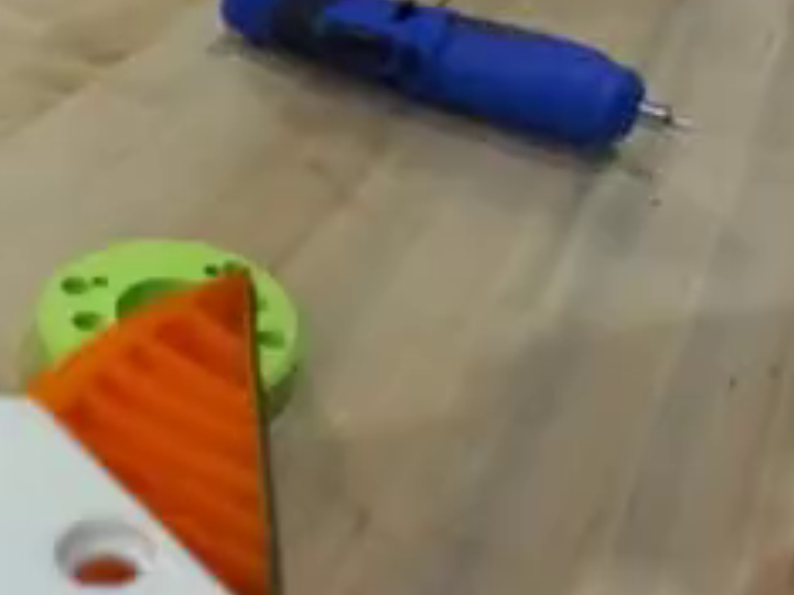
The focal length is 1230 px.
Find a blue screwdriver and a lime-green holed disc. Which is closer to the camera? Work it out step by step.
Blue screwdriver: pixel (491, 69), depth ≈ 57.0 cm
Lime-green holed disc: pixel (130, 272), depth ≈ 42.8 cm
Comparison: 42.8 < 57.0
Answer: lime-green holed disc
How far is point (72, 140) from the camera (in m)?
0.529
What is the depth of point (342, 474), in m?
0.389
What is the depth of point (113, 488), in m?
0.120
